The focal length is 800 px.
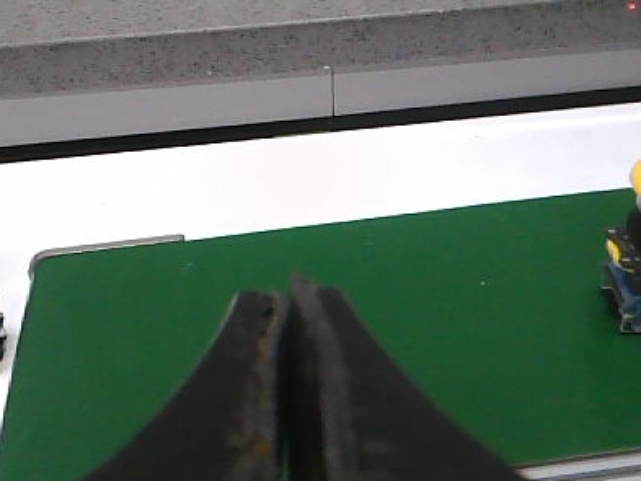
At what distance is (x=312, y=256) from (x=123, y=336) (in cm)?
10.0

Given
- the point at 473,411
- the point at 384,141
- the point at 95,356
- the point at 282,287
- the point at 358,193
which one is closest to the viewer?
the point at 473,411

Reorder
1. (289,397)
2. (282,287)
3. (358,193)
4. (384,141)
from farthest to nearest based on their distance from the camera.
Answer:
1. (384,141)
2. (358,193)
3. (282,287)
4. (289,397)

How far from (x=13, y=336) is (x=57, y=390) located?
134 millimetres

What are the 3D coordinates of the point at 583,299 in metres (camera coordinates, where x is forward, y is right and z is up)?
(0.377, 0.119, -0.026)

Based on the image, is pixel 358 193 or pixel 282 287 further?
pixel 358 193

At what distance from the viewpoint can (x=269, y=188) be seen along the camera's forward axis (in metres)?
0.56

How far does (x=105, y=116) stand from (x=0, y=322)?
19.5 cm

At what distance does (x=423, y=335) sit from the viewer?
365 mm

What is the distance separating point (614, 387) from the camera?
0.34 m

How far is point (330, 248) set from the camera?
40.8cm

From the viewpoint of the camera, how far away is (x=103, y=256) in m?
0.41

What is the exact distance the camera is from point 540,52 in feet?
1.93

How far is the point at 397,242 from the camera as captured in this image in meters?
0.41

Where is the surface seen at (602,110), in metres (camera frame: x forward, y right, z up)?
(0.618, 0.216, 0.100)

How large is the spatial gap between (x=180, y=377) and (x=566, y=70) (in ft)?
1.32

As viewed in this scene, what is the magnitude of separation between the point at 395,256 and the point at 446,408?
0.09m

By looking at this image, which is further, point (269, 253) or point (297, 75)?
point (297, 75)

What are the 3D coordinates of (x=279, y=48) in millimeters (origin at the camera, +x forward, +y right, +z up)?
(555, -29, 136)

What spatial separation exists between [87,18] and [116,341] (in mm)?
287

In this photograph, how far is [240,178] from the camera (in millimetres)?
566

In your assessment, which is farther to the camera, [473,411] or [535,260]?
[535,260]

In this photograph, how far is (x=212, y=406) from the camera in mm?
84
